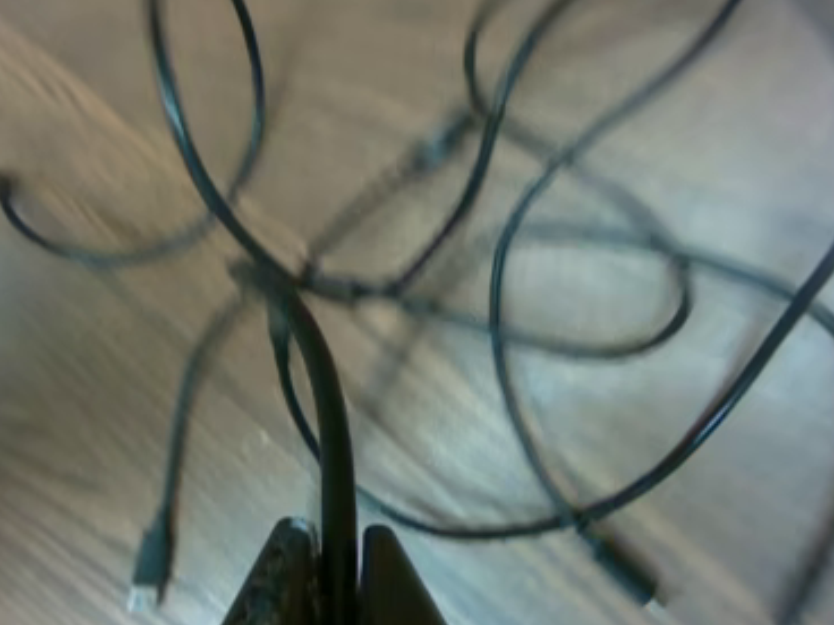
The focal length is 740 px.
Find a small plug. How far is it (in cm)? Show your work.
Position in the image: (157, 551)
Endpoints: (143, 610), (163, 517)
Apparent size = √((163 - 143)² + (610 - 517)²) = 95 px
True size ≈ 4.8 cm
Depth = focal length × true size / apparent size = 740 × 4.8 / 95 = 37.4 cm
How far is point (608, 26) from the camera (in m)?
0.297
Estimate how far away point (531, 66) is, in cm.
30.7
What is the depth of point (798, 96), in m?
0.270
